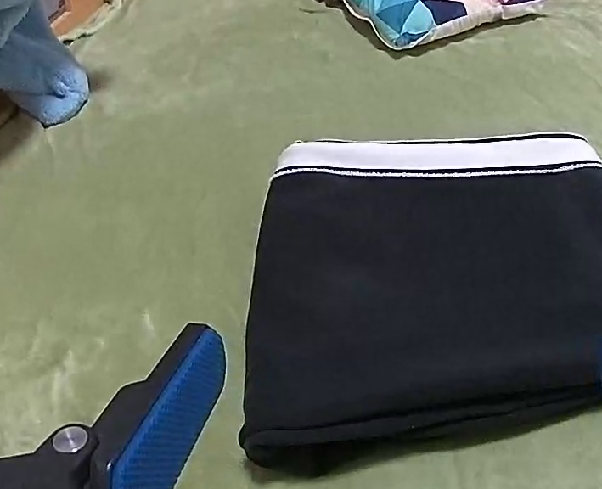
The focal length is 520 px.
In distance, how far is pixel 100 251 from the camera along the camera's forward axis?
496 millimetres

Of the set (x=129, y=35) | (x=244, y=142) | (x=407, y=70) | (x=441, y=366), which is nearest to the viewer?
(x=441, y=366)

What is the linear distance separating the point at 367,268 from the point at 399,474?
0.156 m

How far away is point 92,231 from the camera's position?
20.49 inches

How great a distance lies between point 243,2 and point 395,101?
19.77 inches

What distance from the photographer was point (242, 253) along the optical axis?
47.8 cm

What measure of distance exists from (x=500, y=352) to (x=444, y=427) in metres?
0.061

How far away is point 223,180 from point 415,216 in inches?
9.05

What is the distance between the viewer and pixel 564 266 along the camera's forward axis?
14.25 inches

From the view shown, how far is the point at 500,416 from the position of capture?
30.6 centimetres

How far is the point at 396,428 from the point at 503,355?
8.5 cm

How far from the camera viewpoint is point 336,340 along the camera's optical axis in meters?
0.352

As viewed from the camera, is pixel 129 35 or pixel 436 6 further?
pixel 129 35

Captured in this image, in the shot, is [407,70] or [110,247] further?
[407,70]

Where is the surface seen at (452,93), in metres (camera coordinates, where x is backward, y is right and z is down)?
(-0.654, 0.198, -0.200)

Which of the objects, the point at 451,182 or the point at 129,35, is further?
the point at 129,35

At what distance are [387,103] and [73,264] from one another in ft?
1.399

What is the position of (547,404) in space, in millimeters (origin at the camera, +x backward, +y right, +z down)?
(-307, 156, 110)

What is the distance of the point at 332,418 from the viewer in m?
0.296

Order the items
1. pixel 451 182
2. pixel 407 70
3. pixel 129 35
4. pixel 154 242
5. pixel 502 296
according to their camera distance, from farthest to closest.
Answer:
1. pixel 129 35
2. pixel 407 70
3. pixel 154 242
4. pixel 451 182
5. pixel 502 296

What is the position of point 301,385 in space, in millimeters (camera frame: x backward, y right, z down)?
(-324, -2, 89)

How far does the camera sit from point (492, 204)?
0.416 m

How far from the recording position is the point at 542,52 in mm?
736
